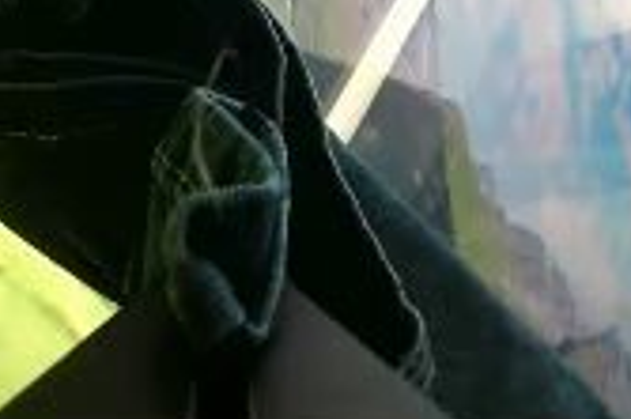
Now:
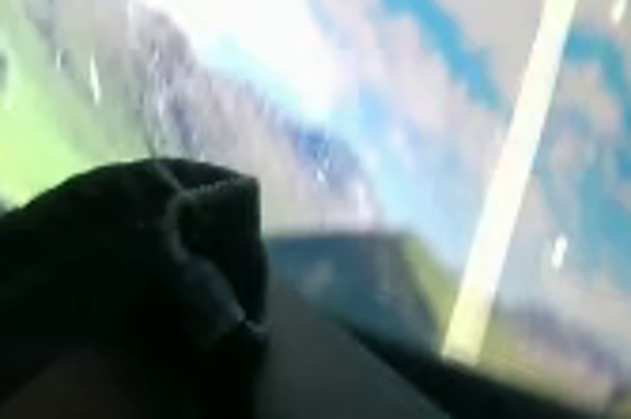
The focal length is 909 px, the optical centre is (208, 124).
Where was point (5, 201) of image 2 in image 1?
out of view
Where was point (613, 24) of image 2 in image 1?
out of view
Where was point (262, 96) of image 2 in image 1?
out of view
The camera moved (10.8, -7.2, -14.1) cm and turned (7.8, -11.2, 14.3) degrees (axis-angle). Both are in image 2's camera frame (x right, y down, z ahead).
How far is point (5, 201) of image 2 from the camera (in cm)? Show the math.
Same point in image 1: out of view, so can't triangulate
Depth: about 49.4 cm
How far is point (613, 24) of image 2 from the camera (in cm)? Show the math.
Same point in image 1: out of view, so can't triangulate
Depth: about 82.1 cm
